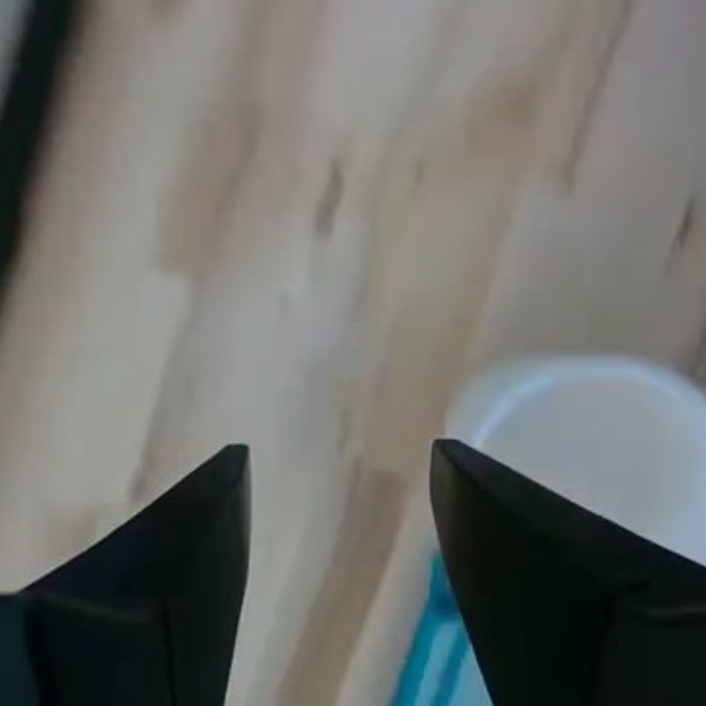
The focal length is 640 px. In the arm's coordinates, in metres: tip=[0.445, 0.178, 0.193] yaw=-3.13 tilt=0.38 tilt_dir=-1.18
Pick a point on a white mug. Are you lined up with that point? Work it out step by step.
White mug: at (640, 444)
Spot straight below the gripper: (362, 402)
Error right in the image: about 0.093 m
Error up in the image: about -0.008 m
Image right, in the arm's axes = (cos(yaw), sin(yaw)) = (cos(-3.13), sin(-3.13)) = (-1.000, -0.012)
Image up, in the arm's axes = (-sin(yaw), cos(yaw)) = (0.012, -1.000)
Move = error right * image right + error up * image up = 0.093 * (-1.000, -0.012) + (-0.008) * (0.012, -1.000) = (-0.093, 0.007) m
Goal = tip + move = (0.445, 0.178) + (-0.093, 0.007) = (0.352, 0.185) m
Distance to move = sqrt((-0.093)^2 + 0.007^2) = 0.093 m
Lined up (within 0.02 m)? 0.093 >= 0.02, so no
